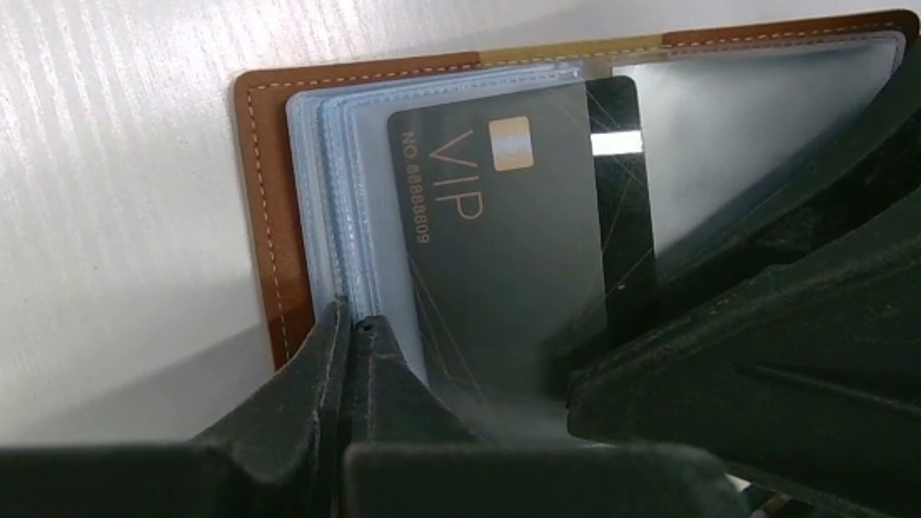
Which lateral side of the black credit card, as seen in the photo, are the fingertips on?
Left
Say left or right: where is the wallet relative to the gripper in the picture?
Right
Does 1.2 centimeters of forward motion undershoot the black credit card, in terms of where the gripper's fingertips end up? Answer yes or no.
Yes
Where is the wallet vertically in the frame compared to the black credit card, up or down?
Up
